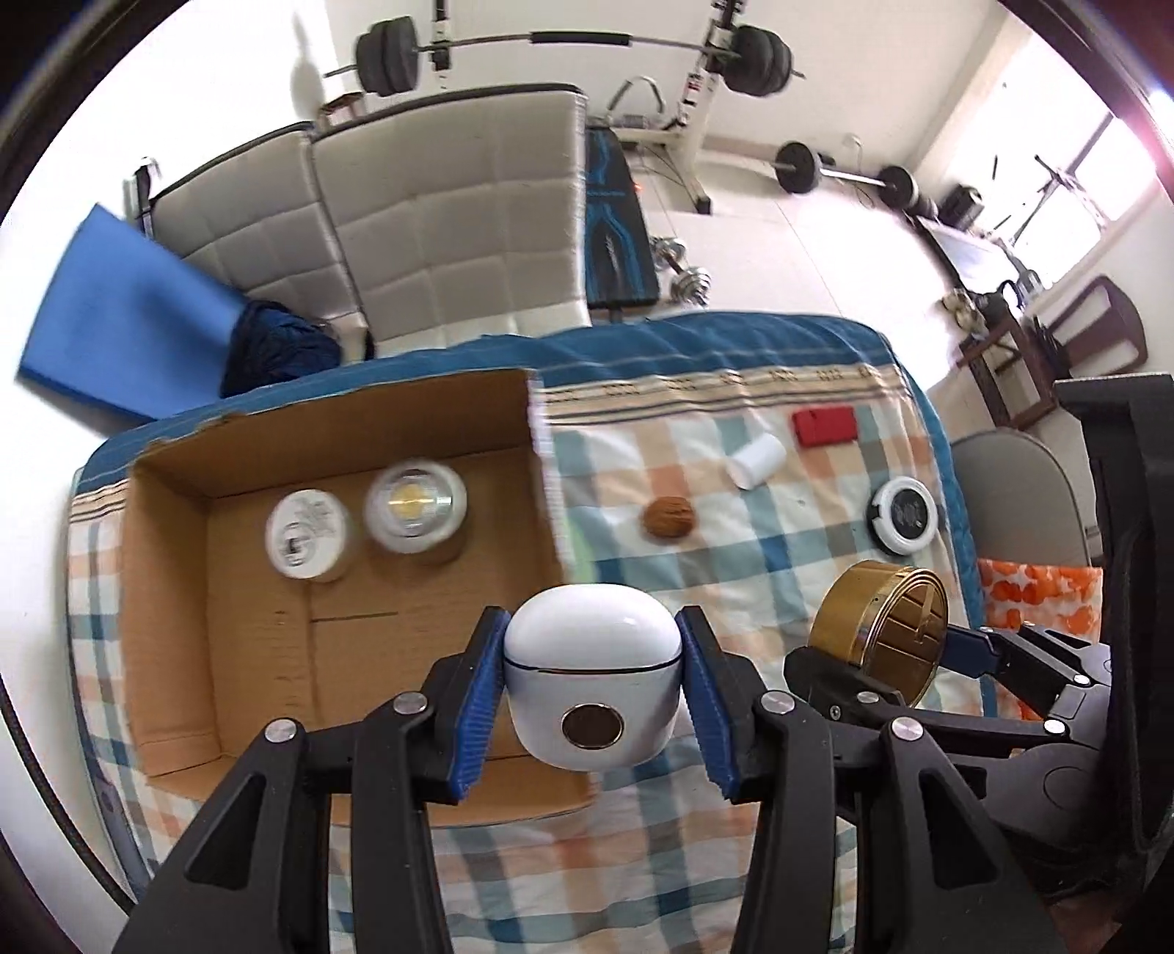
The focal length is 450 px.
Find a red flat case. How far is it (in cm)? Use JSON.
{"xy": [826, 426], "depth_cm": 37.0}
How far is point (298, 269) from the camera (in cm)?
62.0
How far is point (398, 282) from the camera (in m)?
0.638
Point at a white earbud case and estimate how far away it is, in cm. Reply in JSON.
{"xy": [591, 690], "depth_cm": 9.9}
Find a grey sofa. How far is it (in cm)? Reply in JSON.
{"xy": [412, 221], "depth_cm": 54.6}
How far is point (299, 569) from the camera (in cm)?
27.6
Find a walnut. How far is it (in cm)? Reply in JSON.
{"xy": [670, 518], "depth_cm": 33.2}
